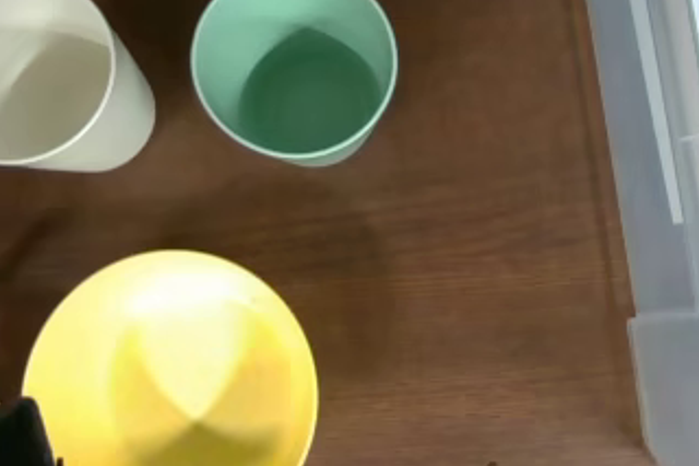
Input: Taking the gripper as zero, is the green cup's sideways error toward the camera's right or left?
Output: Left.
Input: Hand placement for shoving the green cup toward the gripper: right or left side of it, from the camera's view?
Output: Left.
